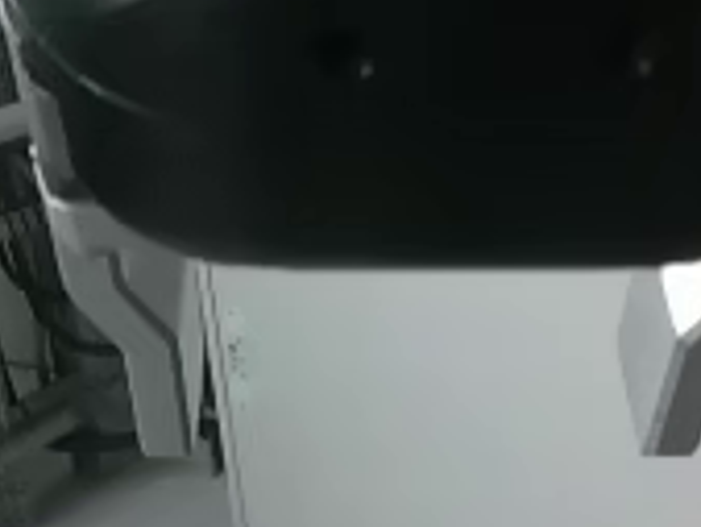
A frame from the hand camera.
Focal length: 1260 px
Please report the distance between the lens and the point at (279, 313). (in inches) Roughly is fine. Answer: The point at (279, 313) sits about 67 in away.
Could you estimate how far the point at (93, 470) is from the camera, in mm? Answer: Close to 2188 mm.
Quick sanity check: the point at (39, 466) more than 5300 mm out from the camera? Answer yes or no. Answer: No.
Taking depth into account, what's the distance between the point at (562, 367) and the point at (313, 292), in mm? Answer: Estimated: 355 mm.
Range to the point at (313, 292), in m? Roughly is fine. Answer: Somewhere near 1.66 m.
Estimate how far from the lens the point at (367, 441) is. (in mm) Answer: Around 1691 mm.
